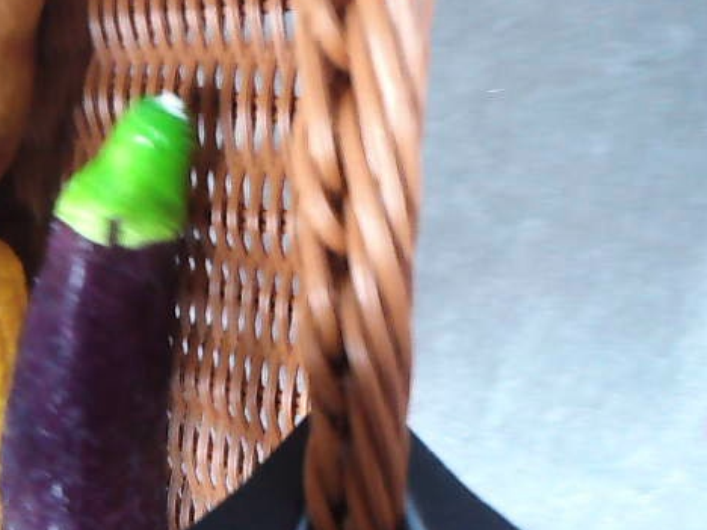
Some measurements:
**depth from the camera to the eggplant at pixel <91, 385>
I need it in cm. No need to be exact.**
Approximately 17 centimetres.

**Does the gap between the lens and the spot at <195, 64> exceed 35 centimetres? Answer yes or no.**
No.

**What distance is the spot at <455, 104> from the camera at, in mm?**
Approximately 329 millimetres.

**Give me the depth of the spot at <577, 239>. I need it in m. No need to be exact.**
Approximately 0.32 metres.

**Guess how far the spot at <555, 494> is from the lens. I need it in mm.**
Approximately 329 millimetres.

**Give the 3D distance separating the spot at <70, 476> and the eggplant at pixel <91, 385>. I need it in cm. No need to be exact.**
Approximately 2 centimetres.

